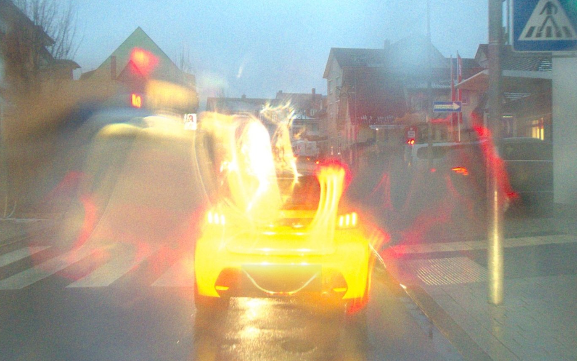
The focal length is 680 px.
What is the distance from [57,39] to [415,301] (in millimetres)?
12797

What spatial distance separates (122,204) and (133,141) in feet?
52.4

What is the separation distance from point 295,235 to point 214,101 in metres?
51.0

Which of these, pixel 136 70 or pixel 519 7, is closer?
pixel 519 7

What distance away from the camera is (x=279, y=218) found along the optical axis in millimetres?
6070

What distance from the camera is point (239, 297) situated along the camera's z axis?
6027 mm

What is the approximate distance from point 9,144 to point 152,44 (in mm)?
45131

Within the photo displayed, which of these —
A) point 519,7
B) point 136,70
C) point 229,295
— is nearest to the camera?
point 229,295

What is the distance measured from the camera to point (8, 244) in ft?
40.8

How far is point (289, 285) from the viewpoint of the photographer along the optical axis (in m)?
5.96

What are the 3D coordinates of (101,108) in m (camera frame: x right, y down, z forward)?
(-9.68, -3.53, 34.98)

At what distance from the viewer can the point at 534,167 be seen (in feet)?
48.3

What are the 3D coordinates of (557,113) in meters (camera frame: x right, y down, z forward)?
(5.53, -1.32, 13.92)

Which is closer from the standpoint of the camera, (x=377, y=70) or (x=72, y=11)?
(x=72, y=11)

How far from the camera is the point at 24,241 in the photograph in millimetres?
12719

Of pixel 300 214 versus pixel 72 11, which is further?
pixel 72 11

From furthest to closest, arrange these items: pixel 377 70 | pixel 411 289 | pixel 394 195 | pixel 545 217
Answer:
pixel 377 70, pixel 394 195, pixel 545 217, pixel 411 289

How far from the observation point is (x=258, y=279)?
5.94 meters

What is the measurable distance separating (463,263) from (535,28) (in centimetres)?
354

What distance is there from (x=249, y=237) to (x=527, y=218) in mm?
9623

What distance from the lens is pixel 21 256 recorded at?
35.7 ft

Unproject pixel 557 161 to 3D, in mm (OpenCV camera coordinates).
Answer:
(5513, -382, 13903)

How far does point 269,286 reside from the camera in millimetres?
5961
